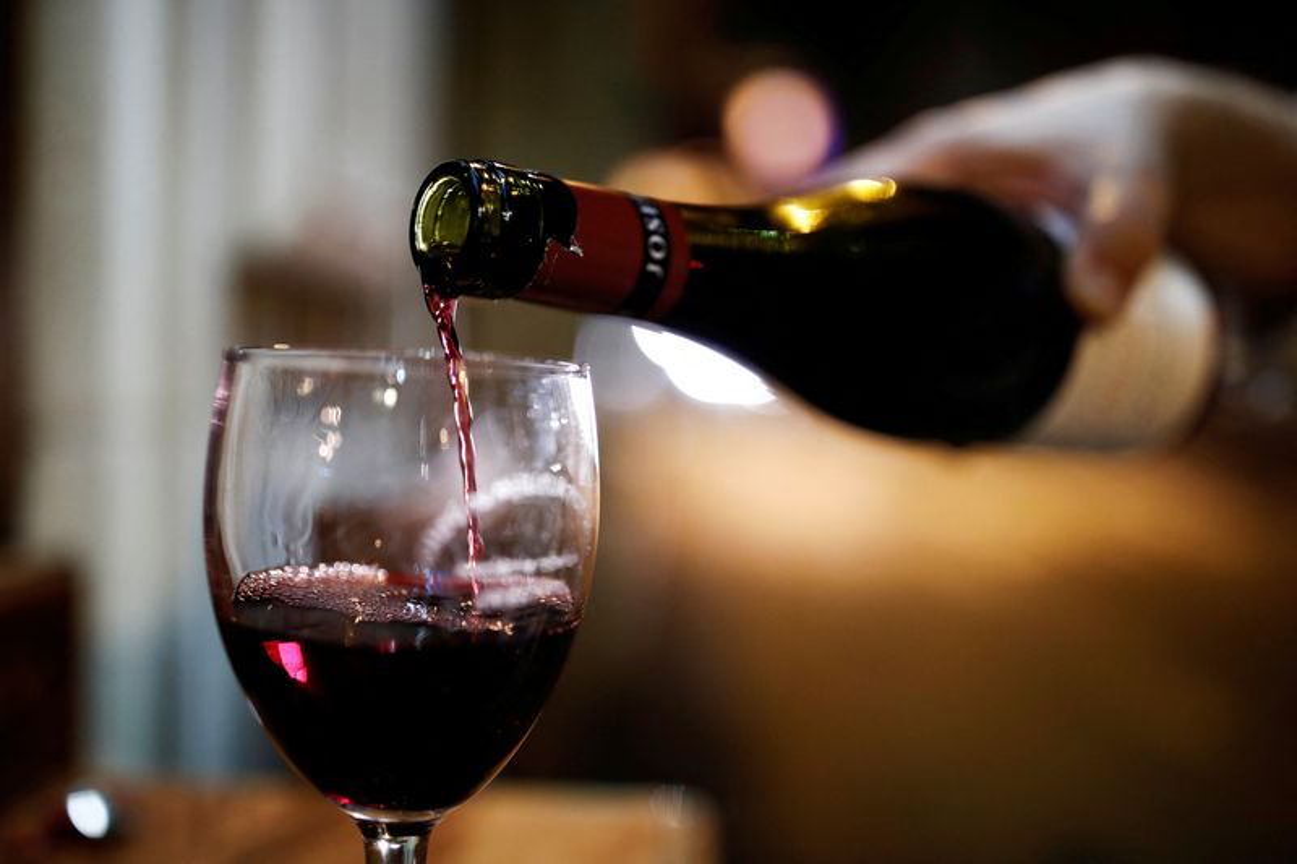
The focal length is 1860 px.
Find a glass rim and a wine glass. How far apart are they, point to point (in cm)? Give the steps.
Glass rim: pixel (402, 357), depth ≈ 33.6 cm
Wine glass: pixel (399, 568), depth ≈ 35.5 cm
Difference in the image plane ≈ 4.0 cm
Depth difference = 35.5 − 33.6 = 1.9 cm
Straight-line distance = √(difference in the image plane² + depth difference²) = √(4.0² + 1.9²) = 4.4 cm
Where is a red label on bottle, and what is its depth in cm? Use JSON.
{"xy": [616, 258], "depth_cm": 35.2}
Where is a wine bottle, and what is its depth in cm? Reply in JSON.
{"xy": [845, 297], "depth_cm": 49.3}
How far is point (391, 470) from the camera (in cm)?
35.2
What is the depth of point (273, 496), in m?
0.331
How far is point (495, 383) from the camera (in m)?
0.336
